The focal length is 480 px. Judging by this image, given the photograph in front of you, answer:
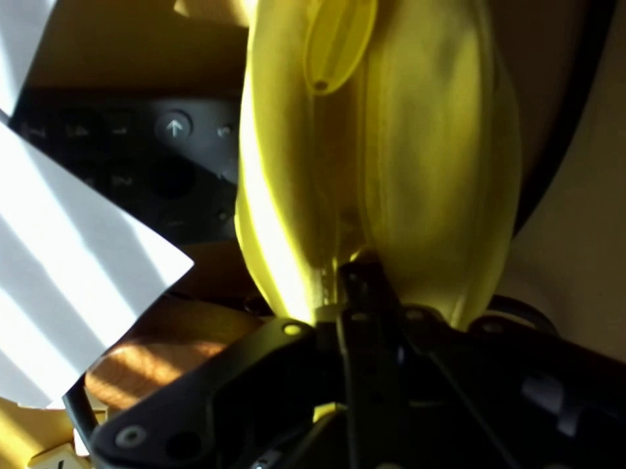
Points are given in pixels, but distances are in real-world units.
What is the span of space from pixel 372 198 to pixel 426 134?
0.074 feet

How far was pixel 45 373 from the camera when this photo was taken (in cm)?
13.4

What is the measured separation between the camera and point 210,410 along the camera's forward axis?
0.298ft

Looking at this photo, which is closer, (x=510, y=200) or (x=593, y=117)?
(x=510, y=200)

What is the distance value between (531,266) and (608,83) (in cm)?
8.5

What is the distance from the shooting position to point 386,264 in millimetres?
144

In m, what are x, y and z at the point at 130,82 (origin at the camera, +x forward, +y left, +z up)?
(0.135, 0.053, 0.044)

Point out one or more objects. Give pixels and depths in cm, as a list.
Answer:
- black remote (149, 142): 12.0 cm

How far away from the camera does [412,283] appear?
145 mm

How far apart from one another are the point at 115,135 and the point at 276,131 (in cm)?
4.0

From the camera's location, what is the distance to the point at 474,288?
150 mm

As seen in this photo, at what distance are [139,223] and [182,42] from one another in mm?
57

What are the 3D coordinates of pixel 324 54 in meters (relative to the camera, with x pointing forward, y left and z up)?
(0.121, -0.003, 0.045)

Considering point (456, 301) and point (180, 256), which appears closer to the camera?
point (180, 256)

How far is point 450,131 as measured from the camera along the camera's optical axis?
0.13 meters

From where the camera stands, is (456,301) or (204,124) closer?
(204,124)

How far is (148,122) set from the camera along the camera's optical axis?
4.63 inches

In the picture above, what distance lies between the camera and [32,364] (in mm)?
131
